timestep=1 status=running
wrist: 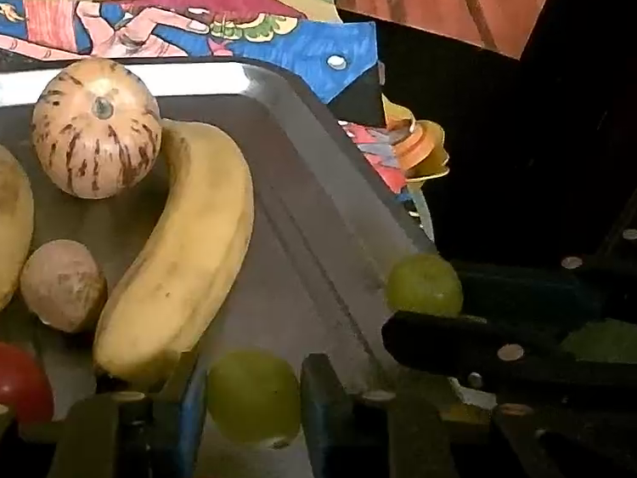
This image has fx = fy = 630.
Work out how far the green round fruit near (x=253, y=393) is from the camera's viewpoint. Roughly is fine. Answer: About 0.15 metres.
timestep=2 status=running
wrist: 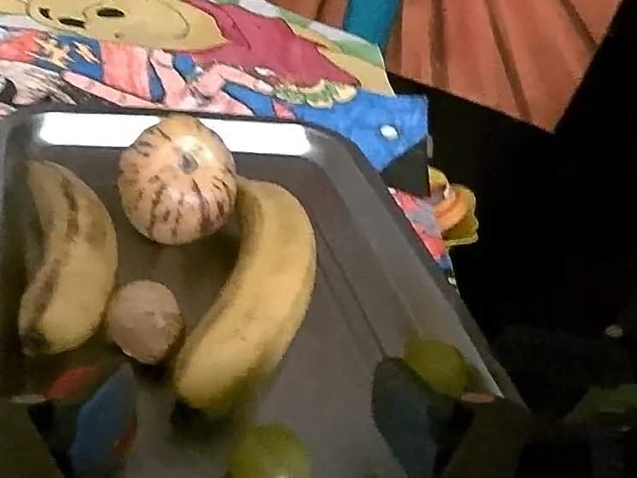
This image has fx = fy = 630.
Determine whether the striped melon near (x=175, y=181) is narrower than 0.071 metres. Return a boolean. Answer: true
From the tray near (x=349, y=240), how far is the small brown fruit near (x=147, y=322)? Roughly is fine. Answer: 0.13 metres
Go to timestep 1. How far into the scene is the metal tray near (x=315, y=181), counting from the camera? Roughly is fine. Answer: I'd estimate 0.29 metres.
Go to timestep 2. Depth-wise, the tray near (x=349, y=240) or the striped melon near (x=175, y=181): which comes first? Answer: The closer one is the striped melon.
